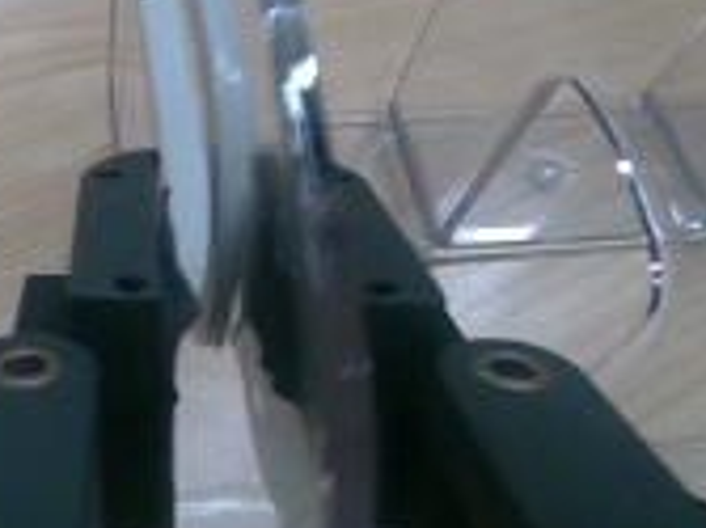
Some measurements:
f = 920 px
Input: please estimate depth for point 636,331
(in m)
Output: About 0.250 m.
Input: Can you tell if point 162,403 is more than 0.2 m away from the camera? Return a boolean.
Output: False
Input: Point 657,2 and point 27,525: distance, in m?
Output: About 0.304 m.
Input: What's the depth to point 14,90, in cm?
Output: About 24.2 cm.
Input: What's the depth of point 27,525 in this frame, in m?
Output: About 0.057 m.
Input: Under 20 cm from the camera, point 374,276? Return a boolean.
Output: True
